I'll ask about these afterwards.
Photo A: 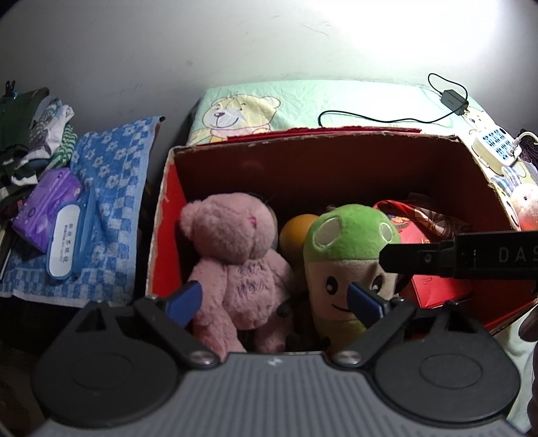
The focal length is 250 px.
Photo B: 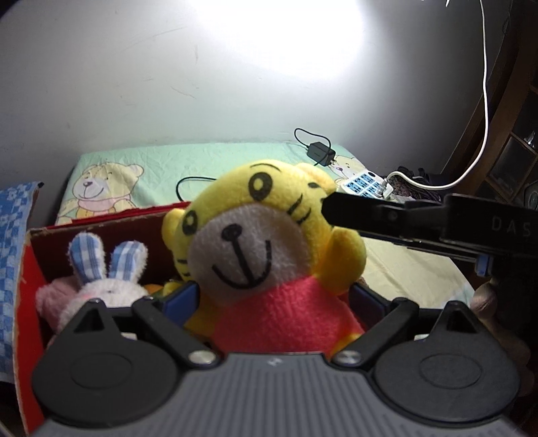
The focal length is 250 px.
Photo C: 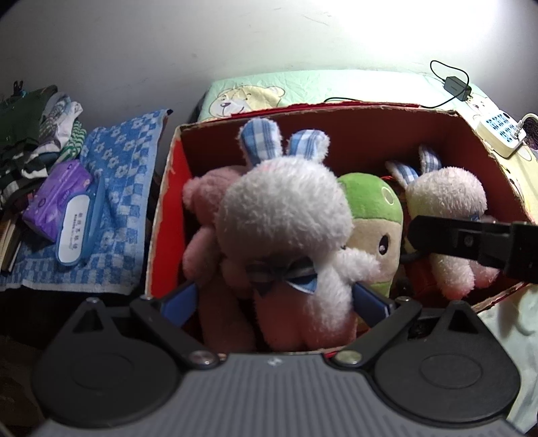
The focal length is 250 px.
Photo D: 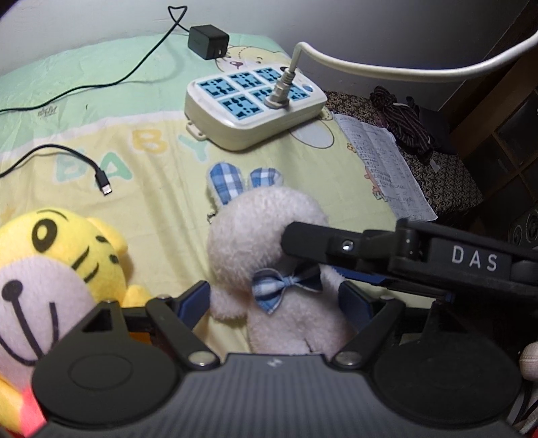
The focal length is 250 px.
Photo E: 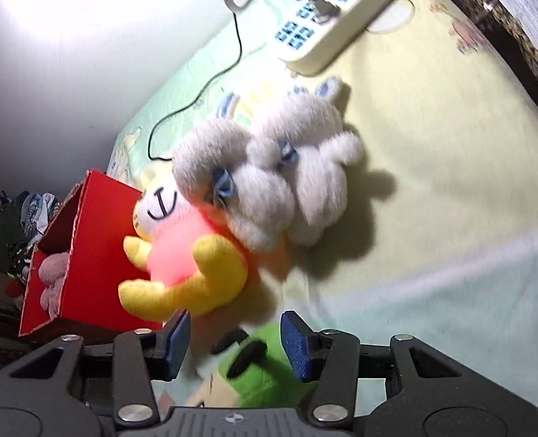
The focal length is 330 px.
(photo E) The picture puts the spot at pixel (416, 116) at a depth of 24 cm.
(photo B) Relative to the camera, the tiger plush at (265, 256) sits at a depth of 14 cm.
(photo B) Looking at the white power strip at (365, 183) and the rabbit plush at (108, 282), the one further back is the white power strip.
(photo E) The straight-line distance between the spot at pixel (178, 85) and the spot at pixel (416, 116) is 53 cm.
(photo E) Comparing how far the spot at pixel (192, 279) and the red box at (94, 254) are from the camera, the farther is the red box at (94, 254).
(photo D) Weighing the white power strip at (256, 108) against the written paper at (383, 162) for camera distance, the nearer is the white power strip.
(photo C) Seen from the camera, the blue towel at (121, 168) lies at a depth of 40 cm.
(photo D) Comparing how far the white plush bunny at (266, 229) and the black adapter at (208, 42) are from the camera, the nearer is the white plush bunny.
